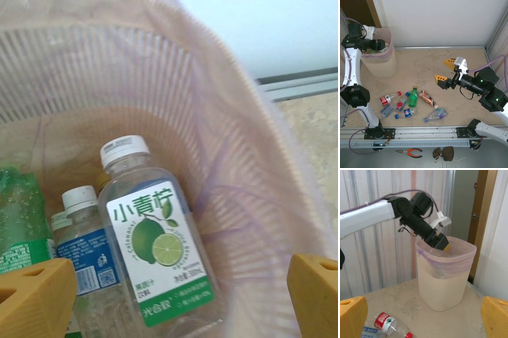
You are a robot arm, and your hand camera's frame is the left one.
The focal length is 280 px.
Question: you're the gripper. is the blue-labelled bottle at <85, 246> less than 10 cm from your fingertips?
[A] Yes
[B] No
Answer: [B]

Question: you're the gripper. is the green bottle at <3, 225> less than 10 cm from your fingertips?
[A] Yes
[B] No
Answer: [B]

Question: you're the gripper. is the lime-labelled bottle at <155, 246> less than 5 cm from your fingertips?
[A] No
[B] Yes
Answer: [A]

